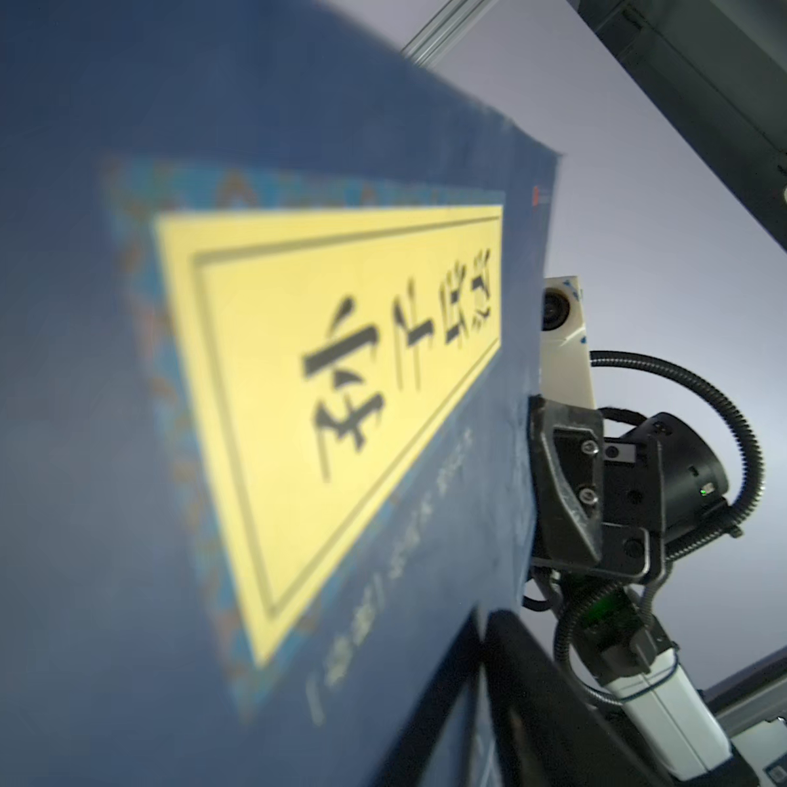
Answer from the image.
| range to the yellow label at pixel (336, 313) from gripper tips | 0.073 m. |
